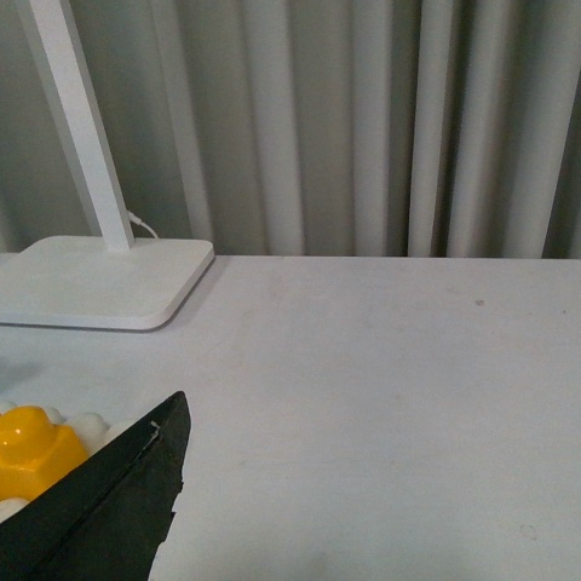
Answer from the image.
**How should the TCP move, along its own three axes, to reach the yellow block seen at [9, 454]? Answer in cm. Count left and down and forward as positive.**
[16.6, 11.0, 8.3]

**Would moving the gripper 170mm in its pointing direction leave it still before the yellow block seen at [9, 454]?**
no

